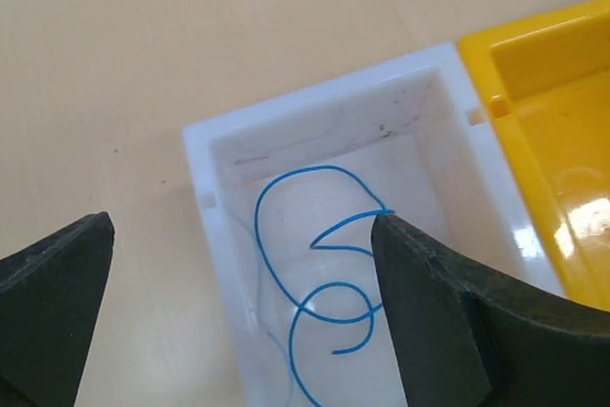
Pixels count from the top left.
Along the approach direction, how far is the white bin @ [398, 123] past the fingertips?
97 millimeters
For the white bin @ [398, 123], what's the left/right correction for the gripper?
right by 76 millimeters
Are my finger tips less than 100 millimeters off from the yellow bin @ [570, 79]? (yes/no)
no
